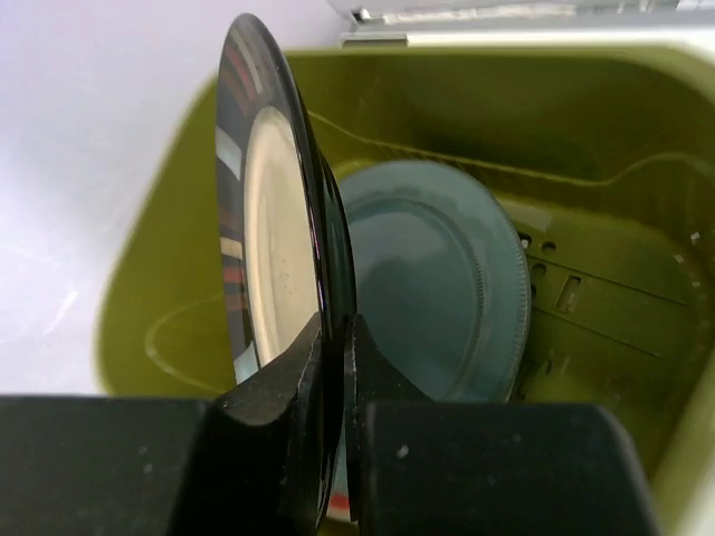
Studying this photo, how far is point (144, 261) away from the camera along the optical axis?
36.3cm

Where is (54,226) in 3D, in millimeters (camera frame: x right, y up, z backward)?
(-312, 50, -444)

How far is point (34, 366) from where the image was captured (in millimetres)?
480

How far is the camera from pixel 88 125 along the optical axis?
0.433 m

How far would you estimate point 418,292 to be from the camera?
0.262 meters

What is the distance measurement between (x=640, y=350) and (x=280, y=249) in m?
0.204

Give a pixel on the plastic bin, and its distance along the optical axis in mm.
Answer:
(602, 122), 184 mm

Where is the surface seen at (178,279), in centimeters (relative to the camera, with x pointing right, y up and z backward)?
(-16.0, -0.4, -38.8)

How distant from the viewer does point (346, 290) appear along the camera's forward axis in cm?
13.8

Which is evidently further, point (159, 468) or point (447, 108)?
point (447, 108)

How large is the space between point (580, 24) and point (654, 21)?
0.175 feet

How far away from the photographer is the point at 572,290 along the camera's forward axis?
272mm

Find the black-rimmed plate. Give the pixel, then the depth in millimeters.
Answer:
(274, 280), 233 millimeters

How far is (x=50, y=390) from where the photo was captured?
0.500 meters

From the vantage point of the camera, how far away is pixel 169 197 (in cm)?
36.1

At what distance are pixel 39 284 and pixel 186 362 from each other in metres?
0.210

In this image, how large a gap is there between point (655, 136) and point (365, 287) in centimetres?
17.3

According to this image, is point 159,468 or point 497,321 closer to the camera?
point 159,468

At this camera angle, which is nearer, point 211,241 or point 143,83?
point 211,241

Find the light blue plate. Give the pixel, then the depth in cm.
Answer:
[446,290], 25.0 cm
